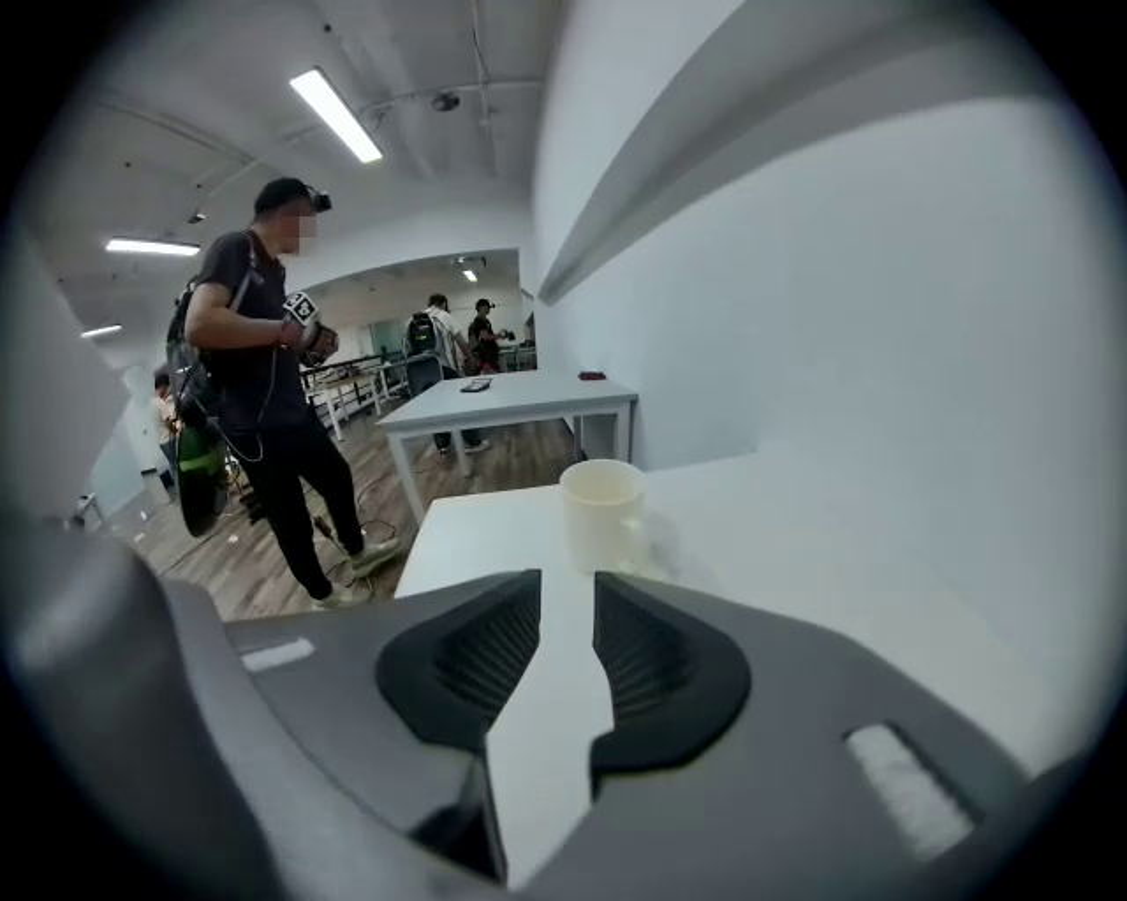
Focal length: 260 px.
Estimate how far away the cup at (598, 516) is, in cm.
22.2
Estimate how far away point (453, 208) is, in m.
2.338
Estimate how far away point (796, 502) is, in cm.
31.0
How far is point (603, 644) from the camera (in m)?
0.095
